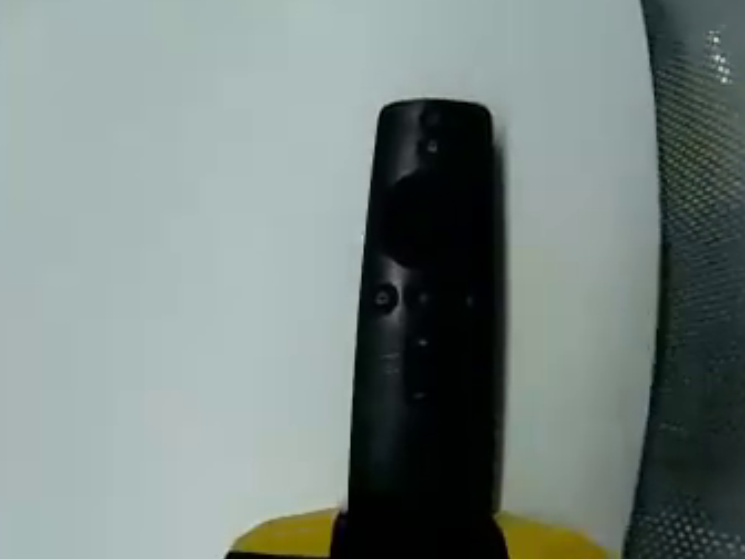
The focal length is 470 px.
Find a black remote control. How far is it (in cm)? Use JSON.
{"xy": [413, 533], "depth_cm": 10.0}
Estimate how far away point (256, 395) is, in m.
0.131
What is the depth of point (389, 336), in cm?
11.4
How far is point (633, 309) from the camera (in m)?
0.132
